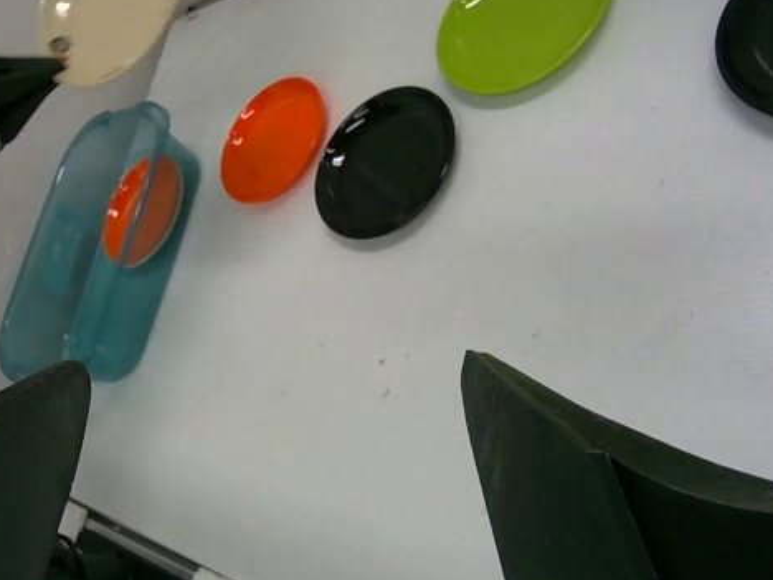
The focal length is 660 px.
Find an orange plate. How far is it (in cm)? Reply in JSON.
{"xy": [278, 133], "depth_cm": 71.3}
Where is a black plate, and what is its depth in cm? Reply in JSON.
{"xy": [387, 157], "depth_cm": 59.2}
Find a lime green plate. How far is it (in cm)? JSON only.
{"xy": [534, 4], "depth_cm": 53.7}
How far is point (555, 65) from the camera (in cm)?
49.7
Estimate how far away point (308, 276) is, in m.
0.619
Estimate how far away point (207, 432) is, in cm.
64.2
